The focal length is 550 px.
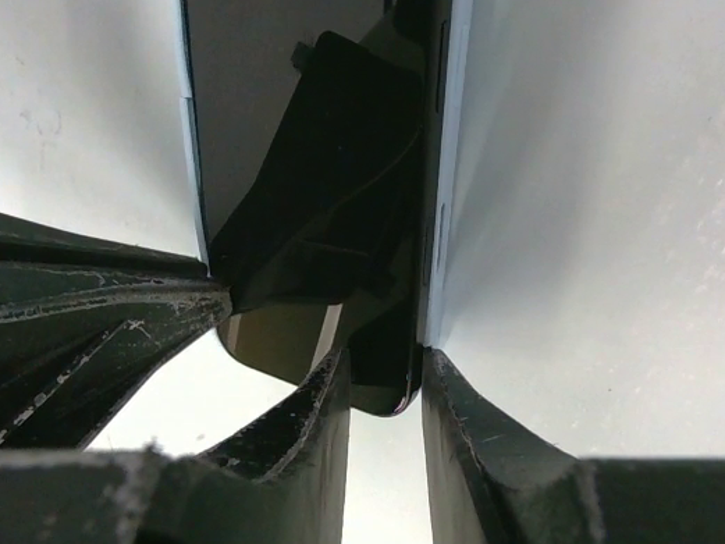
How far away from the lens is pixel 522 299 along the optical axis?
0.15 meters

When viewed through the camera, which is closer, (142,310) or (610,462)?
(610,462)

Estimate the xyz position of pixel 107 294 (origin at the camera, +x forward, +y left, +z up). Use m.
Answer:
(0.132, 0.060, -0.005)

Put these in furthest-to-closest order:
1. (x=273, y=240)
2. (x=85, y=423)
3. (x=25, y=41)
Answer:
(x=25, y=41)
(x=273, y=240)
(x=85, y=423)

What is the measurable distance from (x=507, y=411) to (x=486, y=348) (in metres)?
0.02

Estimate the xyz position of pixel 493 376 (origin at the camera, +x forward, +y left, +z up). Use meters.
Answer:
(0.162, -0.039, -0.031)

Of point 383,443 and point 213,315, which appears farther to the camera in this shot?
point 383,443

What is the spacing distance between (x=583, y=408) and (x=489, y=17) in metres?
0.11

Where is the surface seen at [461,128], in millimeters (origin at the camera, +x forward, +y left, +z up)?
(140, -25, 36)

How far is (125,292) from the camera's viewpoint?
0.14 meters

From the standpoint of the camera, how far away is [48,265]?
138mm

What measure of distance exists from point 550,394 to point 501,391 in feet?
0.05

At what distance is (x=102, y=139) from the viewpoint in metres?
0.19

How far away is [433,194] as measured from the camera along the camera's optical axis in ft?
0.48

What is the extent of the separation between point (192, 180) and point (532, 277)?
0.345 feet

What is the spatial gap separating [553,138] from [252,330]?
109mm

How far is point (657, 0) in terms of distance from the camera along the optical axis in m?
0.11

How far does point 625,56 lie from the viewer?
0.12m

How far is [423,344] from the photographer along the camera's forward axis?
16.4 cm

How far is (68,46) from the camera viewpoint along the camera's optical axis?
0.593 feet

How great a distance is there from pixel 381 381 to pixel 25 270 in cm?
10.0

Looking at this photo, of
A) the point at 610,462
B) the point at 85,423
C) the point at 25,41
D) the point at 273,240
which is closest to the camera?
the point at 610,462

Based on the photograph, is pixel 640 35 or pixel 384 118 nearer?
pixel 640 35
